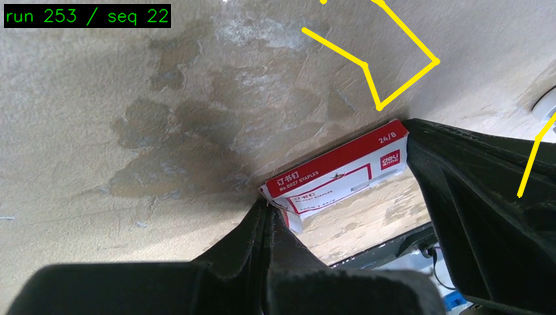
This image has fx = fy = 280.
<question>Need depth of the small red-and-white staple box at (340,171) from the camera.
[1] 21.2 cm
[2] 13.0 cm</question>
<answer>2</answer>
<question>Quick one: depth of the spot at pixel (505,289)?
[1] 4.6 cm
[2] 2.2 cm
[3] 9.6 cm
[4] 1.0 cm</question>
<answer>3</answer>
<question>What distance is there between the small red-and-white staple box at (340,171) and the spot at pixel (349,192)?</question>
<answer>2.0 cm.</answer>
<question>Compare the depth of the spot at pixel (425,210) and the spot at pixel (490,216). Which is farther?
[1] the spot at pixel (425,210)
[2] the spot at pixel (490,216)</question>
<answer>1</answer>
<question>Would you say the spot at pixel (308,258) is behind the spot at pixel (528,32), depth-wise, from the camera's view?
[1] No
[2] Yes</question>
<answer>1</answer>
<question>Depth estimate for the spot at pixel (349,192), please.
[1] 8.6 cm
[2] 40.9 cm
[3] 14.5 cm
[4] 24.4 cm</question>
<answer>3</answer>
